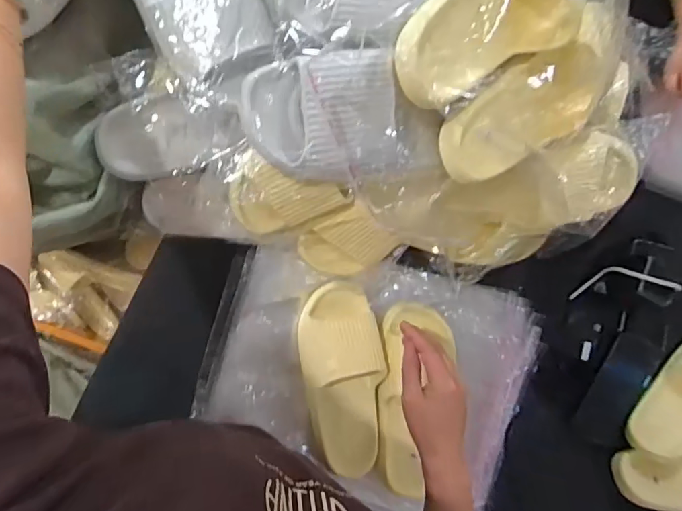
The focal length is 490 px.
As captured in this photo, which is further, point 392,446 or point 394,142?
point 392,446

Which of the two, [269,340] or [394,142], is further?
[269,340]

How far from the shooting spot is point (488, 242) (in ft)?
2.143

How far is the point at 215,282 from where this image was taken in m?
0.667

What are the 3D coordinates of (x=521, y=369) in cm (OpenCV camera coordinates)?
(24.9, 16.2, 75.7)

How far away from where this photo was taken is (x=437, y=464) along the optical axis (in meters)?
0.518

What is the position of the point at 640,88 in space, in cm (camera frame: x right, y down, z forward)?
(41.1, -23.5, 75.5)

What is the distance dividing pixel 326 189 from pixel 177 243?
0.847 feet

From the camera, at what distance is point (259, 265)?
640 millimetres

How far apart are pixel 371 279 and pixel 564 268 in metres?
0.322

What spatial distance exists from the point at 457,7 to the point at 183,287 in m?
0.467

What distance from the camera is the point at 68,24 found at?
51.9 cm

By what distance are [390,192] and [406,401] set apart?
219mm

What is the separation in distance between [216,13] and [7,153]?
0.857 feet

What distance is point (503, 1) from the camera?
1.413ft

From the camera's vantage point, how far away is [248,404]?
0.648 metres

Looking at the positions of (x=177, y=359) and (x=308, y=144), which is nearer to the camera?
(x=308, y=144)

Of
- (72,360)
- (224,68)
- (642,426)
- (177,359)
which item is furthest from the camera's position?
(72,360)

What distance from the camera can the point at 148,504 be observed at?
0.225 meters

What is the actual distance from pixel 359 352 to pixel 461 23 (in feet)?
1.280

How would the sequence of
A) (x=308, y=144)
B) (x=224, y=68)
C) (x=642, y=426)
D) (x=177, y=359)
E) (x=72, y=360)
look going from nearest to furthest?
1. (x=308, y=144)
2. (x=224, y=68)
3. (x=177, y=359)
4. (x=642, y=426)
5. (x=72, y=360)

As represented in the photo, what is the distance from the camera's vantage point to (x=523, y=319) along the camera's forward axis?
2.466ft

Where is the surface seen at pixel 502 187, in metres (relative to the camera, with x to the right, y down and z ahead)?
(0.175, -0.076, 0.579)
